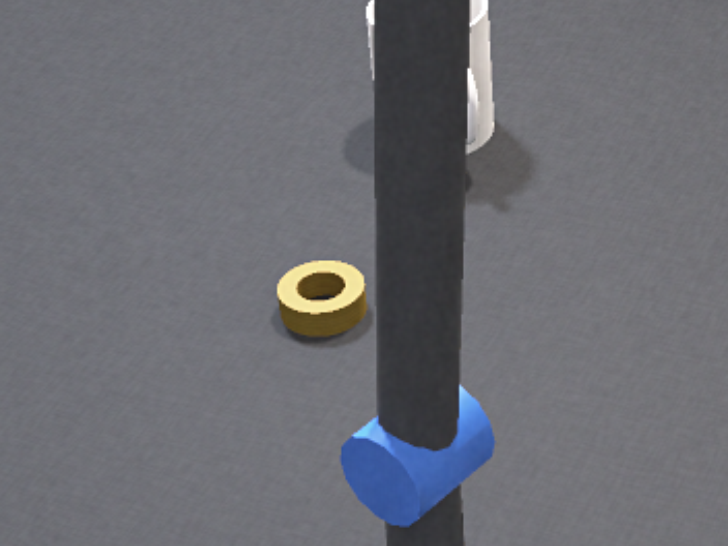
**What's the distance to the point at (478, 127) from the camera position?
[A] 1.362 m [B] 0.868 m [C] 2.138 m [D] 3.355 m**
[A]

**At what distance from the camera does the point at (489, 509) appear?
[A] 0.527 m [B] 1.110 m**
[B]

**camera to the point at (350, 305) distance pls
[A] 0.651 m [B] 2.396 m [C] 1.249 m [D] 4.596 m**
[C]

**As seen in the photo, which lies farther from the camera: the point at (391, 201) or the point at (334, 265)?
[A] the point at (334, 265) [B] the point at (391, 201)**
[A]

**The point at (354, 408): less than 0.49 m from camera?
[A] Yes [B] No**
[B]

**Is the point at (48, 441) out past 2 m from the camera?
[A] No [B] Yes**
[A]

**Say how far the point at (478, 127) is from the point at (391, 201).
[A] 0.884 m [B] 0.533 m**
[B]

